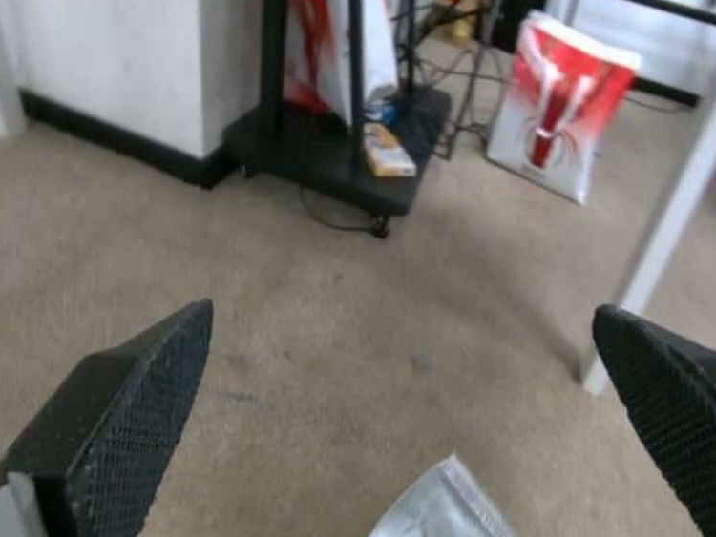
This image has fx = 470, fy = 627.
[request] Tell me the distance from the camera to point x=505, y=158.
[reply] Looks like 1376 millimeters.
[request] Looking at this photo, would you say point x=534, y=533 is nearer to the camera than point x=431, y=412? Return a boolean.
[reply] True
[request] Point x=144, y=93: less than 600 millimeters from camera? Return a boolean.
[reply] False
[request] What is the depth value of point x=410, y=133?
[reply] 1179 millimeters from the camera.
